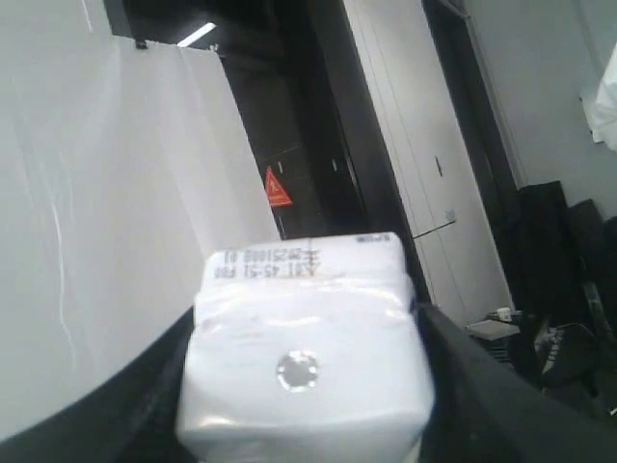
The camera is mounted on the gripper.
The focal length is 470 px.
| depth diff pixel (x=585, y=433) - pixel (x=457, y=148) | -2.97 m |
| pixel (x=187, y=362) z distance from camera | 0.09 m |
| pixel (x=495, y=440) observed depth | 0.07 m |
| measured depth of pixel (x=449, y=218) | 2.69 m |
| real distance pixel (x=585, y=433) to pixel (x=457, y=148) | 3.14 m |
